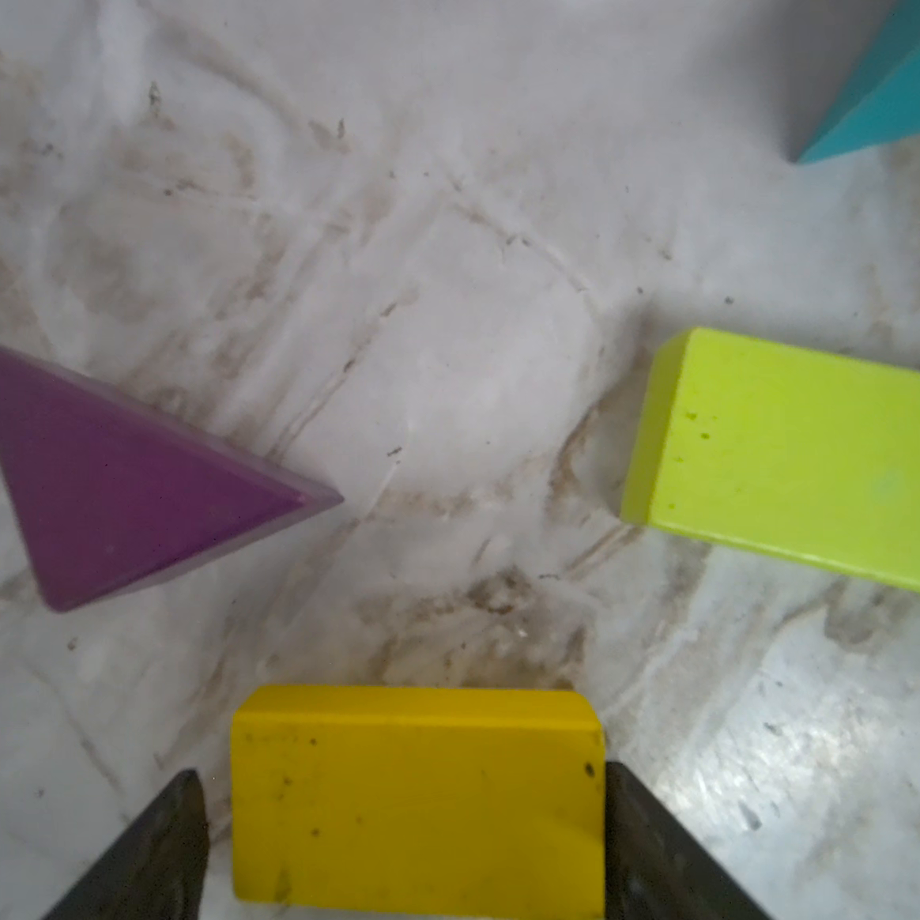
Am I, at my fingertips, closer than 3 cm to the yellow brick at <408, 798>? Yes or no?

yes

